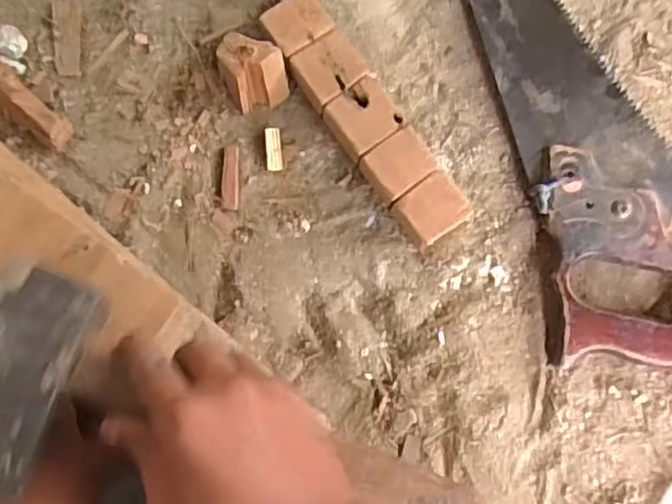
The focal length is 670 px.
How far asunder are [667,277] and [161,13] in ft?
1.221

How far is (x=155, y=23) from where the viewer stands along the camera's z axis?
1.463 ft

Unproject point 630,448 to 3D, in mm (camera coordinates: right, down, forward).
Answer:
(187, 125, 434)

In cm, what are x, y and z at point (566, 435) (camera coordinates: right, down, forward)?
(14.8, 11.8, 43.5)

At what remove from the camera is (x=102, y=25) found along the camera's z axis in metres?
0.441

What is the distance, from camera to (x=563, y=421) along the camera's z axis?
1.423 feet

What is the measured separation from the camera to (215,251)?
448 millimetres

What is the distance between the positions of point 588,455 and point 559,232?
0.144 meters

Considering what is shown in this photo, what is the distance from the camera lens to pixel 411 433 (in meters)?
0.431

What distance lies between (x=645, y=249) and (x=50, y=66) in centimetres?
40.2

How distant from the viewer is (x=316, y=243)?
1.471 feet

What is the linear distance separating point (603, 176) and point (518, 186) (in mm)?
52

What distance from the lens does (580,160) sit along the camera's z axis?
433 mm

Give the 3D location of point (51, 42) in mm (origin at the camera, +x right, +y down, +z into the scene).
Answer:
(-191, -140, 439)

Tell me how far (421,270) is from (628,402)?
15.6cm

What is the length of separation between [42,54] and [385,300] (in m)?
0.282

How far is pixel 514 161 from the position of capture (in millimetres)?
453

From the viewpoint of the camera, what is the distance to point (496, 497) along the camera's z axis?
1.406 feet
